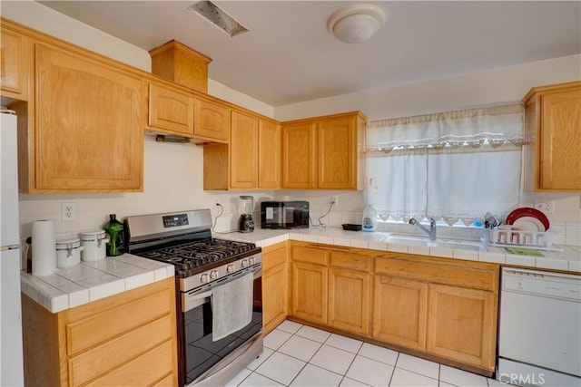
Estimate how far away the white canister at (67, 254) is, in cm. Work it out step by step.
Opposite edges: (69, 237), (69, 267)
Actual size ≈ 17.1 cm
Apparent size = 267 - 237 = 30 px
Focal length ≈ 260 px
Distance from the camera = focal length * actual size / apparent size = 260 * 17.1 / 30 = 148.2 cm
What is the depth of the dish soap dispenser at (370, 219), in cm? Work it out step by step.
Opposite edges: (369, 205), (368, 231)
Actual size ≈ 29.0 cm
Apparent size = sqrt((369 - 368)^2 + (231 - 205)^2) = 26 px
Distance from the camera = focal length * actual size / apparent size = 260 * 29.0 / 26 = 290.0 cm
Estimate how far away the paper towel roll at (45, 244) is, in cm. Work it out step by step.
Opposite edges: (43, 220), (44, 276)
Actual size ≈ 29.6 cm
Apparent size = sqrt((44 - 43)^2 + (276 - 220)^2) = 56 px
Distance from the camera = focal length * actual size / apparent size = 260 * 29.6 / 56 = 137.4 cm
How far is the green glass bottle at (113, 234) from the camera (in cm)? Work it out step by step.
Opposite edges: (111, 213), (118, 255)
Actual size ≈ 29.0 cm
Apparent size = sqrt((118 - 111)^2 + (255 - 213)^2) = 43 px
Distance from the camera = focal length * actual size / apparent size = 260 * 29.0 / 43 = 175.3 cm
